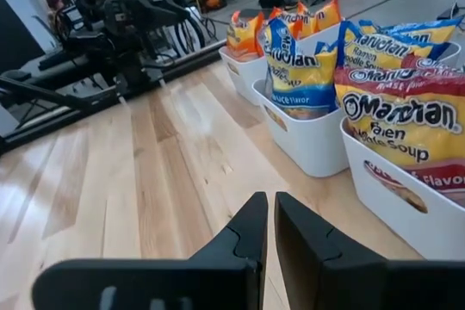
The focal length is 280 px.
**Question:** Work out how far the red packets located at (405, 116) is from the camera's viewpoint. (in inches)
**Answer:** 6.8 inches

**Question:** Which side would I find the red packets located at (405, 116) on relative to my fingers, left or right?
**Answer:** right

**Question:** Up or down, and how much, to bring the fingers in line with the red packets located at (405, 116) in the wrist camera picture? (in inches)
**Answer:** up: 0.7 inches

